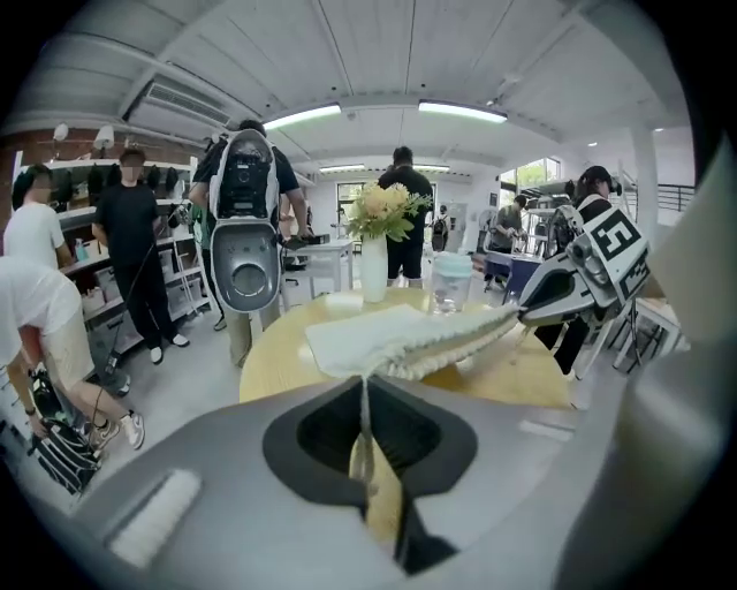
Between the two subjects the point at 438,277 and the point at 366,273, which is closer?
the point at 438,277

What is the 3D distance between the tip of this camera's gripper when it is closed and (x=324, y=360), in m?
0.148

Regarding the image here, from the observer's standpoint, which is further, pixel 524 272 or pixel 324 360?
pixel 524 272

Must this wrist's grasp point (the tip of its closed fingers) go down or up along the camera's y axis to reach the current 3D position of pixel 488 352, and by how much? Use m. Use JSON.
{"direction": "down", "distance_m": 0.059}

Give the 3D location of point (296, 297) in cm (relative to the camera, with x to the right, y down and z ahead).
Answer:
(-96.9, 10.4, 241.4)

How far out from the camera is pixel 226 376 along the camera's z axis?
40.30 inches

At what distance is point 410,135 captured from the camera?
2790mm

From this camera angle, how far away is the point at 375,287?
468 millimetres

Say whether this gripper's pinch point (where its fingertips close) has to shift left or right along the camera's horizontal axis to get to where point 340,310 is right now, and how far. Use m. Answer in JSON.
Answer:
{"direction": "left", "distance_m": 0.065}

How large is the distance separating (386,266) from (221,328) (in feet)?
6.700

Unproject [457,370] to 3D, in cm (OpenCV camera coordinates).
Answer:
(14.7, 12.5, 23.7)

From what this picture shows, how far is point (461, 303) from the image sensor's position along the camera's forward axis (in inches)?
14.87

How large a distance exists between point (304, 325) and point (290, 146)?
4530 mm

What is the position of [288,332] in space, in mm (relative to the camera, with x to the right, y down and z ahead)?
(-147, 82, 320)

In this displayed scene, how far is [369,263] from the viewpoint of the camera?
44.9 cm

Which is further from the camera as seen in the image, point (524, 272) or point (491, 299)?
point (491, 299)

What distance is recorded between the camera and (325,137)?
2909mm

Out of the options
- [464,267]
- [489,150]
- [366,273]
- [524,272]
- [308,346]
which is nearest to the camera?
[308,346]

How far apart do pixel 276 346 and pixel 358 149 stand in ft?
15.506

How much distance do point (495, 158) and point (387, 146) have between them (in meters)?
2.741

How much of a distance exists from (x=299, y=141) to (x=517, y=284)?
15.562 feet

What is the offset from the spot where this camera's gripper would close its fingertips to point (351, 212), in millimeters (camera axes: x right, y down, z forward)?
(-36, -245, 292)

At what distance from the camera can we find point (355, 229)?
1.373 feet

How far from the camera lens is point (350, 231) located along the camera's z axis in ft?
1.414

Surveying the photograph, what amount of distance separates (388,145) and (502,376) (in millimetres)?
4719

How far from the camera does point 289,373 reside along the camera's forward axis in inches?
8.79

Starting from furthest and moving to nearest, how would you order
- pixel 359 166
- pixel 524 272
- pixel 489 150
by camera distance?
pixel 359 166 → pixel 489 150 → pixel 524 272
